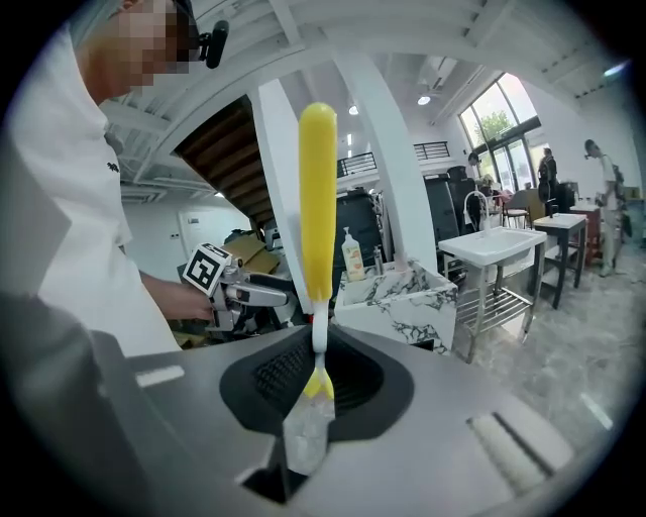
Estimate, in the real 3D scene, the distance from the spot at column 360, row 321 to the spot at column 374, row 225.
A. 1.496 m
B. 0.860 m
Answer:
B
Depth estimate for the spot at column 222, row 144, please.
A. 1.637 m
B. 0.907 m
Answer:
A
Do you think the spot at column 209, row 246 or the spot at column 360, row 321 is closer to the camera?
A. the spot at column 360, row 321
B. the spot at column 209, row 246
Answer:
B
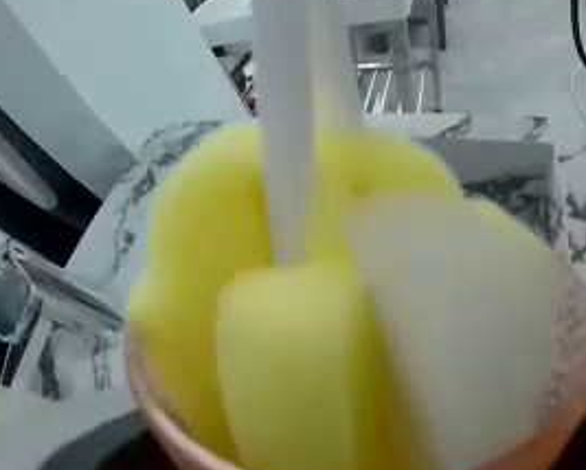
Estimate, in the real 3D scene, the distance from the spot at column 220, row 106 to the spot at column 516, row 99.
A. 1.353 m
B. 4.242 m
C. 2.898 m
D. 1.980 m
Answer:
A
Depth estimate for the spot at column 536, row 161, please.
A. 0.072 m
B. 0.042 m
C. 0.122 m
D. 0.206 m
Answer:
D
Do you think the spot at column 220, row 106 or the spot at column 516, row 99 is closer to the camera?
A. the spot at column 220, row 106
B. the spot at column 516, row 99
Answer:
A
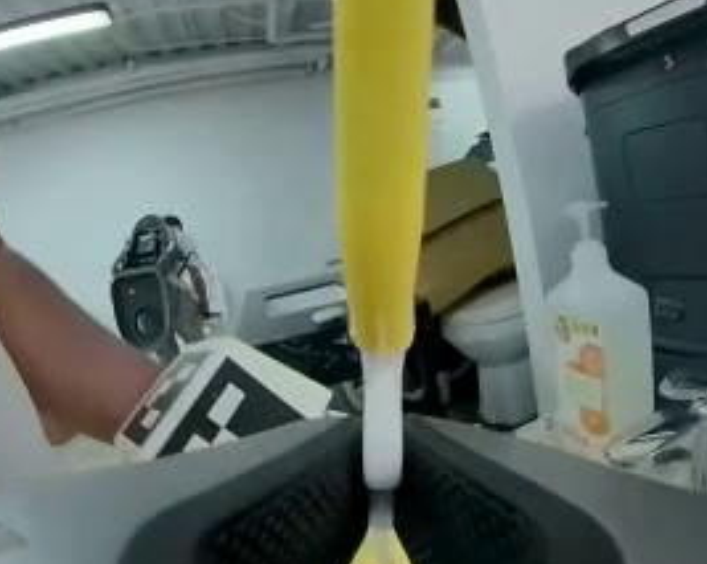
Estimate, in the real 3D scene, the distance from the spot at column 390, row 451 to the spot at column 242, row 141.
A. 6.043 m
B. 2.319 m
C. 1.436 m
D. 3.743 m
Answer:
D
Depth estimate for the spot at column 72, row 144, please.
A. 7.858 m
B. 4.992 m
C. 3.171 m
Answer:
C
Do you think the spot at column 390, row 451 or the spot at column 107, row 17 is closer to the camera?
A. the spot at column 107, row 17
B. the spot at column 390, row 451
Answer:
B
